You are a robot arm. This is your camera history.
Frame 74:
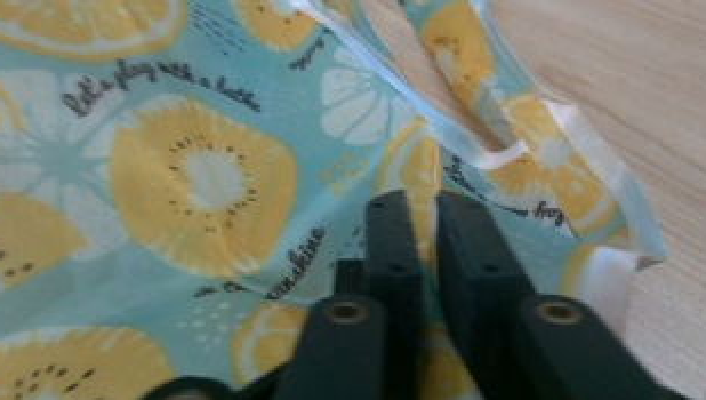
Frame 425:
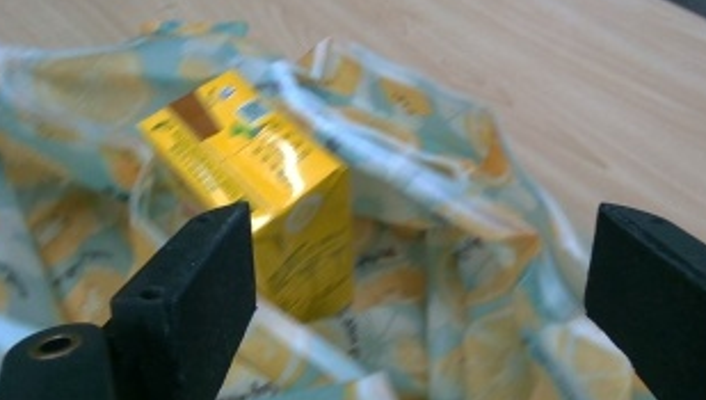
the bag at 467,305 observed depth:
21.3 centimeters.
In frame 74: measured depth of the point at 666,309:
14.9 centimeters.
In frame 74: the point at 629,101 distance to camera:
17.5 centimeters.
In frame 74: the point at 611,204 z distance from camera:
15.8 centimeters.
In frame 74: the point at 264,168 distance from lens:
18.7 centimeters.
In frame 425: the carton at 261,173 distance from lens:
15.5 centimeters.
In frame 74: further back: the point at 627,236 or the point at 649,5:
The point at 649,5.
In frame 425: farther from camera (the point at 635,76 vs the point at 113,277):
The point at 635,76.
